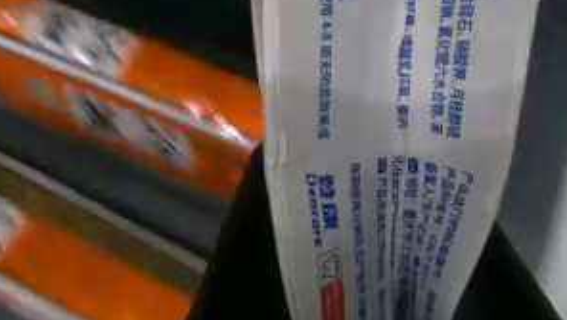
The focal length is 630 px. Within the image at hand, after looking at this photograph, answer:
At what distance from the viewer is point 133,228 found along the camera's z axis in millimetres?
199

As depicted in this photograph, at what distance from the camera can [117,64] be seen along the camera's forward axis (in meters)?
0.223

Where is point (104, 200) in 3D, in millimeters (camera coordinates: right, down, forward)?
(-70, 16, 250)

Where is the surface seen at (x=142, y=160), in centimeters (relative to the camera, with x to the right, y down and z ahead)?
(-5.6, 0.0, 25.2)

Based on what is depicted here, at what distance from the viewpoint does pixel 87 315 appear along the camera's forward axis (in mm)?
186

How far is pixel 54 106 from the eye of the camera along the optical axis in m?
0.245

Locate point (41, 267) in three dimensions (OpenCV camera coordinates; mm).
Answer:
(-72, 32, 190)

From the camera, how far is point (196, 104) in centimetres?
22.1

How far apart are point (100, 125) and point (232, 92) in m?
0.057

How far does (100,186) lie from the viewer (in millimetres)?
254

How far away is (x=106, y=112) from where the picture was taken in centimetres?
23.5

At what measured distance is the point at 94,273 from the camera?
191mm

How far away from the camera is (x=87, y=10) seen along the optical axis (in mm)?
232
